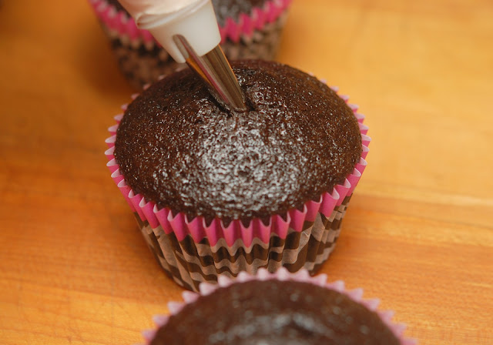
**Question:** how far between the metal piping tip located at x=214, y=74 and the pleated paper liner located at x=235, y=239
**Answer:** 4.4 cm

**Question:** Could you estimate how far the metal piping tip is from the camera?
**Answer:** Around 20.7 cm.

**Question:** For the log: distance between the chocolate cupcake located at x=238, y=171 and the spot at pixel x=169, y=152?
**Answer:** Close to 2.0 cm.

